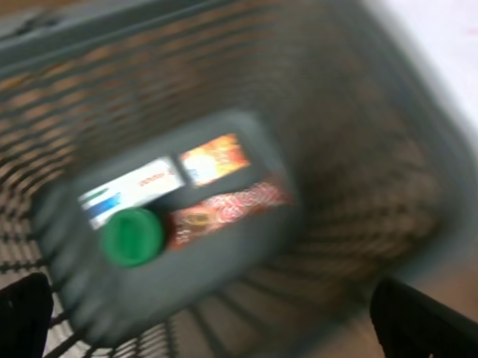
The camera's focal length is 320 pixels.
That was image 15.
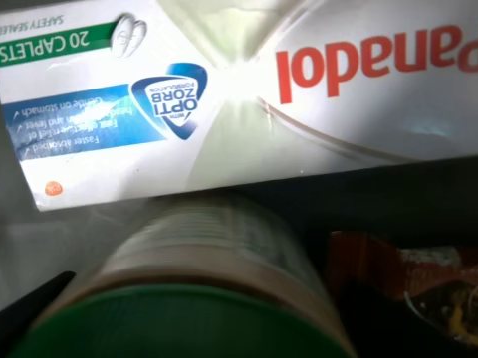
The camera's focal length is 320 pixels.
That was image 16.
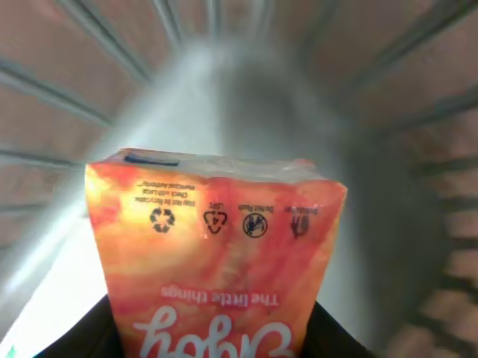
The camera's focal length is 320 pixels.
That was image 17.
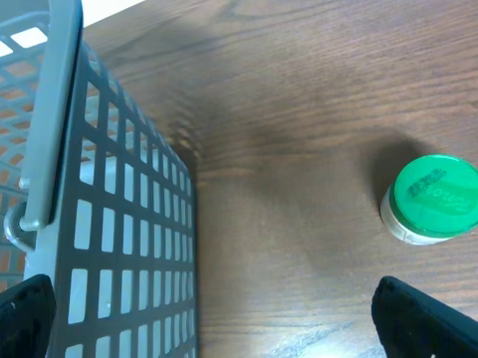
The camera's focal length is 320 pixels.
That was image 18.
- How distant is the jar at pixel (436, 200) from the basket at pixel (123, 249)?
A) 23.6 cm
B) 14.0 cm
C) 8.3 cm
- A
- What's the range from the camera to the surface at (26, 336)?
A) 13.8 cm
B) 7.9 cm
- B
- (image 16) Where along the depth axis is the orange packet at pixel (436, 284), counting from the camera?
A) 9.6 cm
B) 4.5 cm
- A
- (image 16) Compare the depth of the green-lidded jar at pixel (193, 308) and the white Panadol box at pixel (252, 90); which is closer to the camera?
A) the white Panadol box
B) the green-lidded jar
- B
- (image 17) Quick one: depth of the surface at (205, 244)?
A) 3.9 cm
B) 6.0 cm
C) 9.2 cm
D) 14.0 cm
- B
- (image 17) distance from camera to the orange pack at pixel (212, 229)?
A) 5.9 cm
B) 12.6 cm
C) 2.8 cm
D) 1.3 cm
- A
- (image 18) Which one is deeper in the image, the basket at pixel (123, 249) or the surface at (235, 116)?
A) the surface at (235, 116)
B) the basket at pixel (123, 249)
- A
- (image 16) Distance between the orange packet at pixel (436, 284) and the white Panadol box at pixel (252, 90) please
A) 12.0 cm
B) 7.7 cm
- B
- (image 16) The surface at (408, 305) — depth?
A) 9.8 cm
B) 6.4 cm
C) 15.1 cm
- A
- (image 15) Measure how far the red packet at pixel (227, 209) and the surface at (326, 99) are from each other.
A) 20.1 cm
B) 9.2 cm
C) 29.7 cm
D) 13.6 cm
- A
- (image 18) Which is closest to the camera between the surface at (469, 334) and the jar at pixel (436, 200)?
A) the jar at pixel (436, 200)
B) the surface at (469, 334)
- B
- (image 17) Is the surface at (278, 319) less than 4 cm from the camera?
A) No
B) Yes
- A
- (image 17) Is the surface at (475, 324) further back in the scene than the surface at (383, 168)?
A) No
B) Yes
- A
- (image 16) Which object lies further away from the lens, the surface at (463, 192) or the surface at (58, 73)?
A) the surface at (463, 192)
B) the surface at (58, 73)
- A
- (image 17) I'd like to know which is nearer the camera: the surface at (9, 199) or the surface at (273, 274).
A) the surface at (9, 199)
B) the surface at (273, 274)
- B
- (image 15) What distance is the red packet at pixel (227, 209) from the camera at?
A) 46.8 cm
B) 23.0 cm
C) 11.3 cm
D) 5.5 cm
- A
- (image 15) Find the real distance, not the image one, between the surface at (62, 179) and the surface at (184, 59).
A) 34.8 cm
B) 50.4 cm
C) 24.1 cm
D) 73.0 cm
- C
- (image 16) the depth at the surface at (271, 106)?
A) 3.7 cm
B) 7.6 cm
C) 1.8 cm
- B
